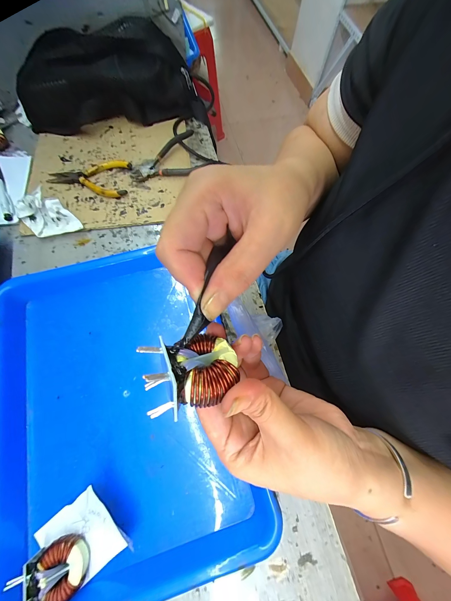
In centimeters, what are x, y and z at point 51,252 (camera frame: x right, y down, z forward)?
(-24.6, -6.8, 33.0)

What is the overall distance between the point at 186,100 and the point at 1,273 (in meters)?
0.405

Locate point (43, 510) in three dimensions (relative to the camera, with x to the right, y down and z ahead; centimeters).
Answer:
(-17.6, 20.3, 22.6)

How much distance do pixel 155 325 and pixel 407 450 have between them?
10.59 inches

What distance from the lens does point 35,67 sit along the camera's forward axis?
1.157 feet

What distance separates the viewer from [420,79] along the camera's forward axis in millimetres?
149

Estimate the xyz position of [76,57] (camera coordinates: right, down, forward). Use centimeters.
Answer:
(-23.0, -37.5, 36.0)

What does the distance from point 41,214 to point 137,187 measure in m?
0.141

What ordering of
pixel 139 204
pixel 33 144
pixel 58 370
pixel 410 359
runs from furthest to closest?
pixel 33 144 > pixel 139 204 > pixel 58 370 > pixel 410 359

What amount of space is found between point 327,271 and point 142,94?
43.0cm

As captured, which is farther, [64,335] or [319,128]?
[64,335]

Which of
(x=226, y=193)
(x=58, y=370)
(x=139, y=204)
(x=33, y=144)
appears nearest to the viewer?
(x=226, y=193)

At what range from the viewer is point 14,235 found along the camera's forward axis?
338mm

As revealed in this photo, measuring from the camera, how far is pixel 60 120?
39.7 centimetres

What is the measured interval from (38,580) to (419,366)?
1.118 feet

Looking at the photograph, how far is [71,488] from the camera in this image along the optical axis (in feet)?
0.763

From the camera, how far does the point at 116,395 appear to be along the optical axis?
263 millimetres

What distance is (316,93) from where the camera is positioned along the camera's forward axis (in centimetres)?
138.9

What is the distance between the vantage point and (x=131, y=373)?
0.273 m

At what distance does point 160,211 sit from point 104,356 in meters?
0.221

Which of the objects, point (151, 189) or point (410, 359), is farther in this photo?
point (151, 189)

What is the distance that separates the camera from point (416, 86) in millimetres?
152
